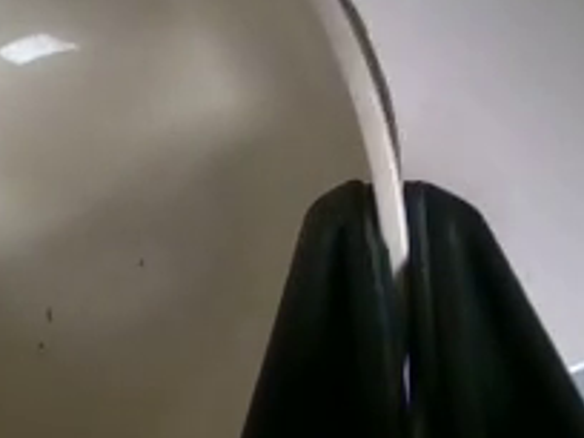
Query: Can you measure the surface at [170, 144] to the surface at [164, 270]?
A: 0.5 inches
B: 0.2 inches
C: 2.3 inches
D: 1.1 inches
Result: D: 1.1 inches
Query: What's the distance from my viewpoint to the surface at [161, 433]?
A: 12.5 inches
B: 7.7 inches
C: 20.2 inches
Result: B: 7.7 inches
Query: Distance of the surface at [164, 270] from the lens?
A: 7.9 inches
B: 3.9 inches
Result: A: 7.9 inches
